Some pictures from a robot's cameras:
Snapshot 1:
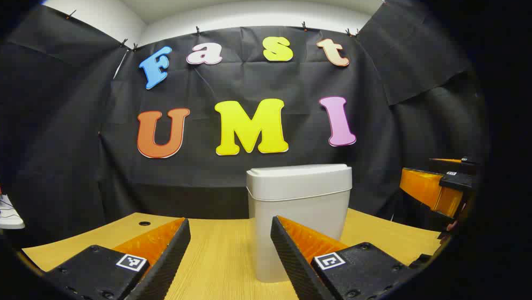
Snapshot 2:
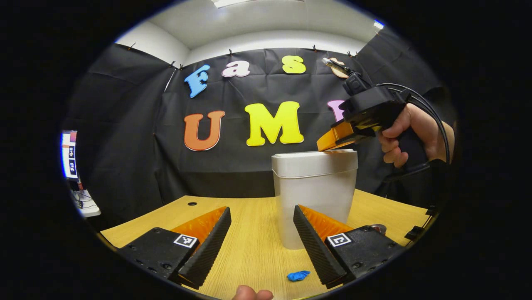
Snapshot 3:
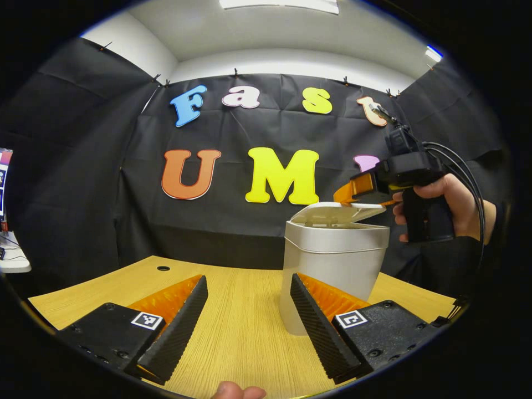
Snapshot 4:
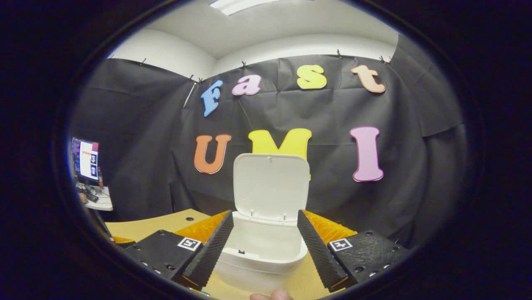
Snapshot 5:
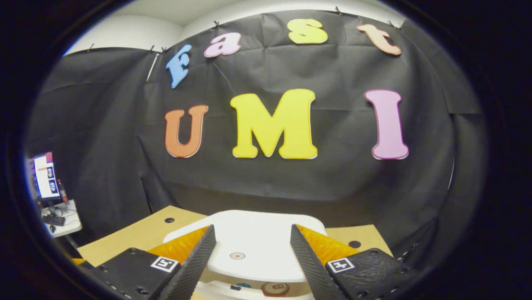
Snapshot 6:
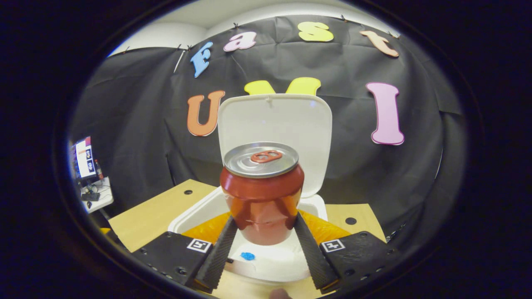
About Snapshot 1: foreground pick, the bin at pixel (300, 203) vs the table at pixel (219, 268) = The bin.
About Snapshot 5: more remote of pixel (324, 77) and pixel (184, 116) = Pixel (184, 116).
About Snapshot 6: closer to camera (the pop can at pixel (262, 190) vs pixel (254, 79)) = The pop can at pixel (262, 190).
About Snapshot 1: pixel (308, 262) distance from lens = 7.8 centimeters.
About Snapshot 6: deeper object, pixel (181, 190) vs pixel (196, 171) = Pixel (196, 171).
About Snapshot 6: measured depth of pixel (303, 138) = 20.0 centimeters.
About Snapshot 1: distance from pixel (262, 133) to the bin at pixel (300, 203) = 57.3 centimeters.
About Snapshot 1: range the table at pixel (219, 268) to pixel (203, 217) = 43.9 centimeters.
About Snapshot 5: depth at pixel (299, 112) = 56.7 centimeters.
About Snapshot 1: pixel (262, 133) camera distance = 78.6 centimeters.
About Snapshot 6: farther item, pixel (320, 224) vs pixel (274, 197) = Pixel (320, 224).
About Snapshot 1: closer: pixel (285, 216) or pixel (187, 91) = Pixel (285, 216).
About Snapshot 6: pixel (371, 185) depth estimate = 46.7 centimeters.
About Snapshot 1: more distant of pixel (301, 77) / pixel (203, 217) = Pixel (301, 77).
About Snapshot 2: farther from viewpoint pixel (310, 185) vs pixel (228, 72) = Pixel (228, 72).
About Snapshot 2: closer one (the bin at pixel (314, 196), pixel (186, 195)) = The bin at pixel (314, 196).
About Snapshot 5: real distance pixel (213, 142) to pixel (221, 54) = 56.0 centimeters.
